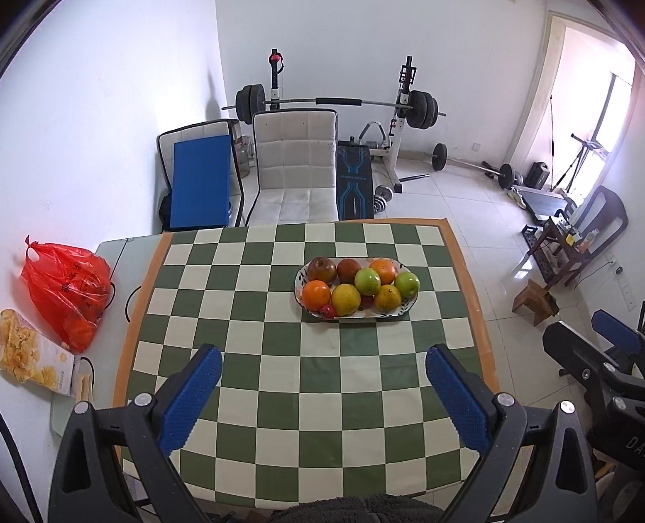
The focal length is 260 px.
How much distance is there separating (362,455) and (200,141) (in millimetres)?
1270

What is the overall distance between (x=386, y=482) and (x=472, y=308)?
43.8 cm

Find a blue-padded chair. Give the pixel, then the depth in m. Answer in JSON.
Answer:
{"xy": [200, 181], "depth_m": 1.024}

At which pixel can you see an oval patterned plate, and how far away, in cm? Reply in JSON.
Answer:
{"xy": [403, 305], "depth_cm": 52.8}

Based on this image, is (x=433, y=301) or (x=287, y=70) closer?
(x=433, y=301)

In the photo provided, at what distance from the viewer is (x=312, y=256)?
0.626m

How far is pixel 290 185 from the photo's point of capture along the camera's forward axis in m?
1.259

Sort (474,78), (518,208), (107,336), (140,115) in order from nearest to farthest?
(107,336)
(140,115)
(474,78)
(518,208)

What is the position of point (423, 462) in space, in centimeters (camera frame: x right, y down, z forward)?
(19.1, 37.3, 33.6)

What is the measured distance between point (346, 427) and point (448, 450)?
21.7 cm

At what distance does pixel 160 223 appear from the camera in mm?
1104

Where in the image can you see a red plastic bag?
(67, 289)

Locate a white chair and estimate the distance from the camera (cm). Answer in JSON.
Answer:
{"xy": [296, 169], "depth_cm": 120.1}

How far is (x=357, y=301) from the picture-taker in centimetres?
49.4

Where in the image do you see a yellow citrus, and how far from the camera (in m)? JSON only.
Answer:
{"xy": [345, 299], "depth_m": 0.488}

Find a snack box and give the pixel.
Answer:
[26, 357]

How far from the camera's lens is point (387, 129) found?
2034 millimetres

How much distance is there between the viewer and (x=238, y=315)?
52.5cm

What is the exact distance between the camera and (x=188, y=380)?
0.253 feet

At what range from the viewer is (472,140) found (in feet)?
6.879

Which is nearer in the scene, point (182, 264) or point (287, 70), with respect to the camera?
point (182, 264)

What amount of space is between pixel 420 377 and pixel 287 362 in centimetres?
26.8

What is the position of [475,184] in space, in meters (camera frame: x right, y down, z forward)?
(1.550, -0.796, 2.167)
